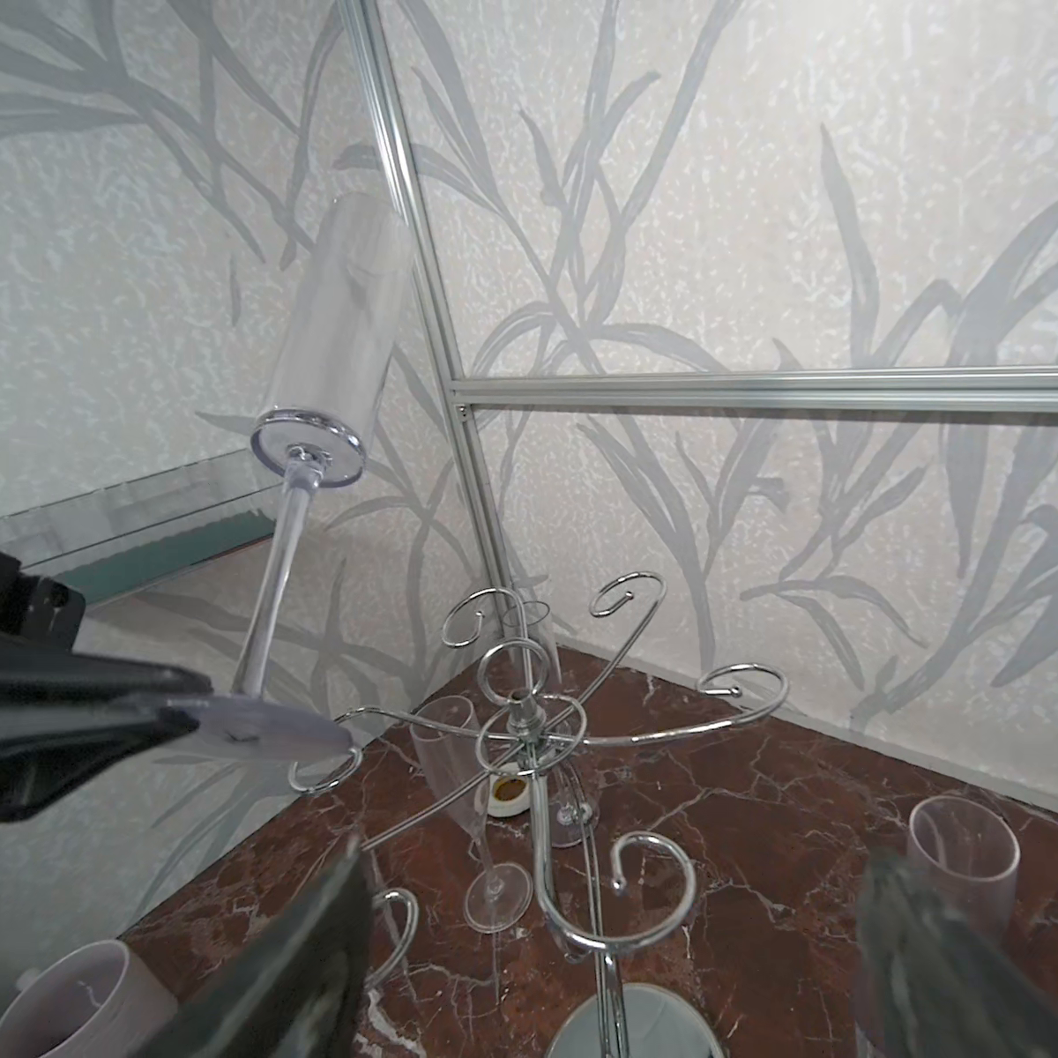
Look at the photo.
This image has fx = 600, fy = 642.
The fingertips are 43.8 cm off the table.
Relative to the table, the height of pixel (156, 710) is 43.8 cm.
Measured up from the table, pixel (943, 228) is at 49.9 cm.
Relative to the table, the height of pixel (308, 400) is 49.2 cm.
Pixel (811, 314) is 44.4 cm above the table.
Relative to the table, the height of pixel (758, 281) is 47.8 cm.
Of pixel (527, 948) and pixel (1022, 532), pixel (1022, 532) is higher.
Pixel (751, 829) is 0.0 cm above the table.
